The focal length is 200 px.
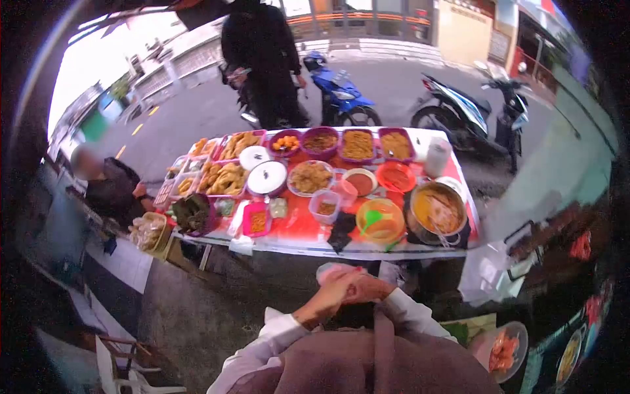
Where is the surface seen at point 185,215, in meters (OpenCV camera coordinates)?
(-0.661, 0.061, 0.849)

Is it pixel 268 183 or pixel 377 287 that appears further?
pixel 268 183

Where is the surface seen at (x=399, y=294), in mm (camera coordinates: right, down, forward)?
(194, 216, 416)

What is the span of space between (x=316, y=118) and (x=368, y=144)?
33.24 inches

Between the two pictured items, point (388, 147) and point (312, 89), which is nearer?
point (388, 147)

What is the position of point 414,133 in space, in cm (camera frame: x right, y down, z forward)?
(57.2, -41.3, 105.0)

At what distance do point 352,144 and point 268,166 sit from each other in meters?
0.474

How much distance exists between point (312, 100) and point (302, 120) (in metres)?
0.222

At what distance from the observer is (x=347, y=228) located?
81.7cm

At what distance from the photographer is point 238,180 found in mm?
1044

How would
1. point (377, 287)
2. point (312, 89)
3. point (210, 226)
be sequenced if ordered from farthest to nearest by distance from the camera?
point (312, 89)
point (210, 226)
point (377, 287)

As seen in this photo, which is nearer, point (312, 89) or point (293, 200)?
point (293, 200)

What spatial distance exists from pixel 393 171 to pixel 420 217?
0.304 meters

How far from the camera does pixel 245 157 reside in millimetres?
1074

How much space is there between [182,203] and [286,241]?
1.867 ft

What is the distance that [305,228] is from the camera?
2.946ft

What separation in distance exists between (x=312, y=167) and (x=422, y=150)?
635 millimetres

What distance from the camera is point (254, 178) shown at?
3.241 feet

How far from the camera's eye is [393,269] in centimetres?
129.4

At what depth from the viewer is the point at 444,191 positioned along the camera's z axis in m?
0.723

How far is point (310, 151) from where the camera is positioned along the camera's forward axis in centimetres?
109.3

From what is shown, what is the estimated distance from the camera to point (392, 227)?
80.7 centimetres

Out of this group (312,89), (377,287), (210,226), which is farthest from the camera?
(312,89)
